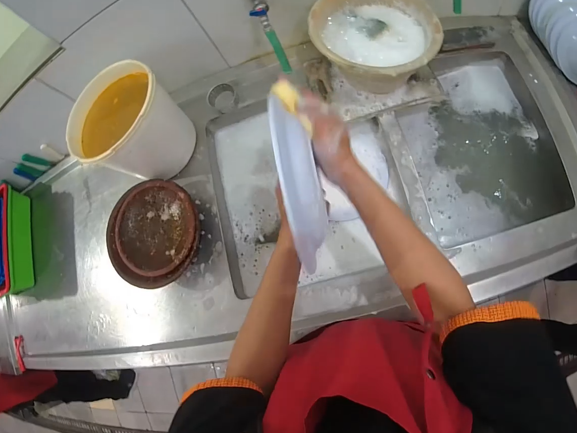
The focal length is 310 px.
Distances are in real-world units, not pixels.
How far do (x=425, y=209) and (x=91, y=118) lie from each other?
0.766 metres

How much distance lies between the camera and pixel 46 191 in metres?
0.868

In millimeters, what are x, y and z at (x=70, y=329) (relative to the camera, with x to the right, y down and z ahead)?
(-691, 338, 756)

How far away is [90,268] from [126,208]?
0.961ft

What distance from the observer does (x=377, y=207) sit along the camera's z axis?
37.5 centimetres

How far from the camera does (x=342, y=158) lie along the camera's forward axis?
370mm

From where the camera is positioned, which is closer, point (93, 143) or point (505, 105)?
point (93, 143)

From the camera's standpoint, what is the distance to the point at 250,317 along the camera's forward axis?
0.427 m

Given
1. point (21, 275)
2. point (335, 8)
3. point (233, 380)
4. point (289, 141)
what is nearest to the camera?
point (289, 141)

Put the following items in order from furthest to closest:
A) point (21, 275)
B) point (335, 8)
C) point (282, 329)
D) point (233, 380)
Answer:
point (21, 275) > point (335, 8) > point (282, 329) > point (233, 380)

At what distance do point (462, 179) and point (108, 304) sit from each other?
0.989 m

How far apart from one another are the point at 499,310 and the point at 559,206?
54.7 cm

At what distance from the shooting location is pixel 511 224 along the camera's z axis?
0.623 m

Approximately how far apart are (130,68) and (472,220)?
0.842 metres

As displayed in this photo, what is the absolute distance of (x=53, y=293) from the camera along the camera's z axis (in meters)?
0.793

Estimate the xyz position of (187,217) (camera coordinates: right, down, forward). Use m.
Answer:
(-0.211, 0.000, 0.625)

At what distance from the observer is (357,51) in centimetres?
54.9

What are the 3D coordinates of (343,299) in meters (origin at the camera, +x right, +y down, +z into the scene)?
(0.111, 0.164, 0.599)

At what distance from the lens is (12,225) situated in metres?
0.761

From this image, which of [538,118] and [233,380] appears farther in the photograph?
[538,118]

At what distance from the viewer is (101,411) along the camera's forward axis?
1.571 meters

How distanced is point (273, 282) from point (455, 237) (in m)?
0.464

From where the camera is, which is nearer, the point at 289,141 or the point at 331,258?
the point at 289,141
